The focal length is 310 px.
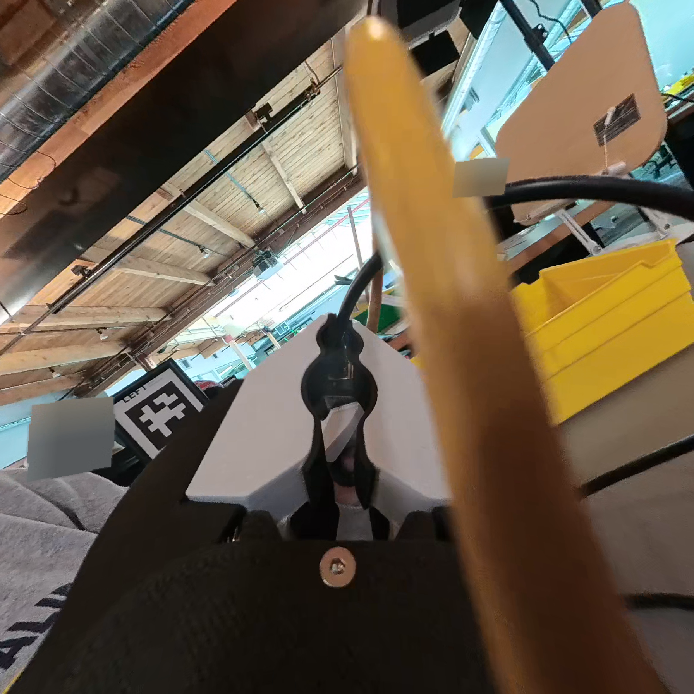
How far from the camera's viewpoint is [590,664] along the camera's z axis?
0.04 m

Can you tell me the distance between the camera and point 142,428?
35.59 inches

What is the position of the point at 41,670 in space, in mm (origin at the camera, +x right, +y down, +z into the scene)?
(-42, 45, 42)

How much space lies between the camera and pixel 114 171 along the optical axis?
224.4cm

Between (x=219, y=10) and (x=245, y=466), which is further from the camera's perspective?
(x=219, y=10)

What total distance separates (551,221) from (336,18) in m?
2.09

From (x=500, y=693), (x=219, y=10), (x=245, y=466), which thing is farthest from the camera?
(x=219, y=10)

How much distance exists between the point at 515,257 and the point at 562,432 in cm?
57.9

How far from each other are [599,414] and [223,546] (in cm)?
37.2

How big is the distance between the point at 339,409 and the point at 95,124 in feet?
9.44

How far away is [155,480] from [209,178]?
4118 millimetres

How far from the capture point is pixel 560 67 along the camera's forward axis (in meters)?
0.57

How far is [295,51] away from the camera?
199.6 centimetres

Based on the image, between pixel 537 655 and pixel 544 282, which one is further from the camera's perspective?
pixel 544 282

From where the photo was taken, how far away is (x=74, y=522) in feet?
0.93

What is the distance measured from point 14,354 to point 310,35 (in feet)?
18.11

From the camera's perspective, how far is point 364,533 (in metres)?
0.32

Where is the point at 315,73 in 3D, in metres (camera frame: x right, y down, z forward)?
(-0.355, -2.993, 3.463)

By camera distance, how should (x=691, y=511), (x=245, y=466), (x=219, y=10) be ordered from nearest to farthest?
1. (x=245, y=466)
2. (x=691, y=511)
3. (x=219, y=10)

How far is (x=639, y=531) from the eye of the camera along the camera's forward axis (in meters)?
0.20

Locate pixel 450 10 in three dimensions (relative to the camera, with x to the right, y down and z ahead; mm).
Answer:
(241, -787, 748)

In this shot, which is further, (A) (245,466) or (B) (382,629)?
(A) (245,466)

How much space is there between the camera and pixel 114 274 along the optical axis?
14.166 feet
